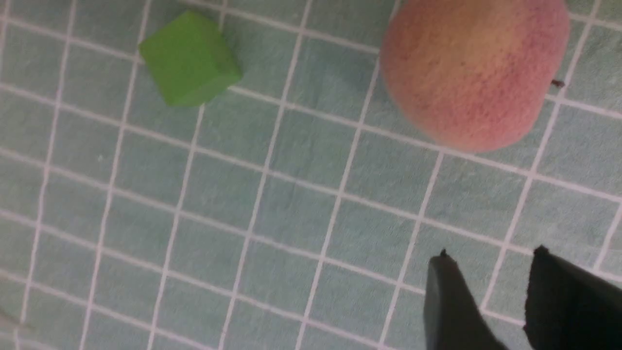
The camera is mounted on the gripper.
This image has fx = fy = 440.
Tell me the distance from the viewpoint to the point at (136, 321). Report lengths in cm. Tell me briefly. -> Along the camera's viewing axis, the point at (136, 321) is 29.2 centimeters out.
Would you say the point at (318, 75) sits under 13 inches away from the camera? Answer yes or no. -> Yes
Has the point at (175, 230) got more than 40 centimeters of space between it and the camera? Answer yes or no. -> No
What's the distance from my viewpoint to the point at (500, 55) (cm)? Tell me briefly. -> Relative to the camera, the point at (500, 55) sits at a depth of 16.5 centimeters.
